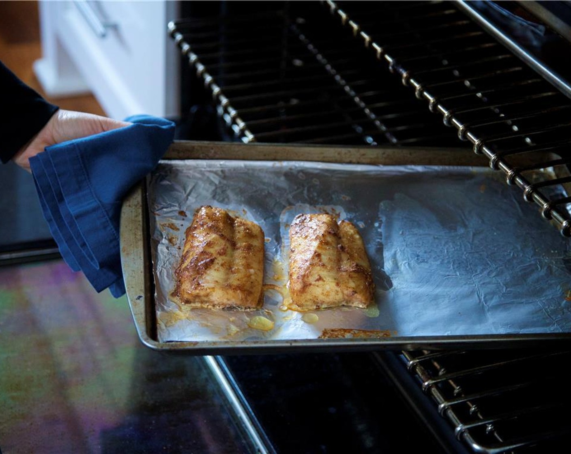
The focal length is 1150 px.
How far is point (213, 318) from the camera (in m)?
1.075
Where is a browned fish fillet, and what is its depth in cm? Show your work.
Location: (222, 261)
Edge pixels: (220, 209), (222, 307)
Size in the image = √((222 − 220)² + (307 − 209)²) = 98 px
Real size ≈ 9.5 cm
Depth = focal length × real size ÷ size in the image = 1150 × 9.5 ÷ 98 = 111.5 cm
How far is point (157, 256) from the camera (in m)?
1.128
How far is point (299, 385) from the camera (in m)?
1.177
